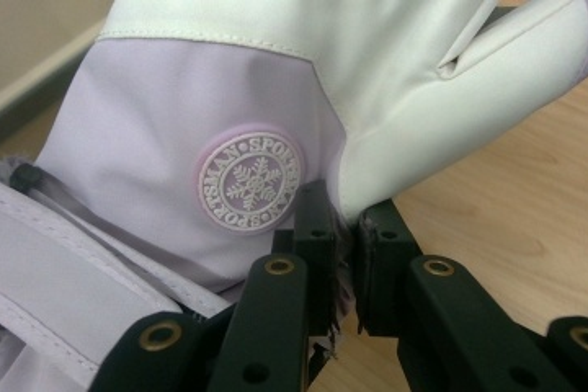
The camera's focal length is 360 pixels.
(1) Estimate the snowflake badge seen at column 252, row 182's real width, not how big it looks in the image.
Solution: 1.0 inches
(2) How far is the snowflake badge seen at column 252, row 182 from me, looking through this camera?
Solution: 3.4 inches
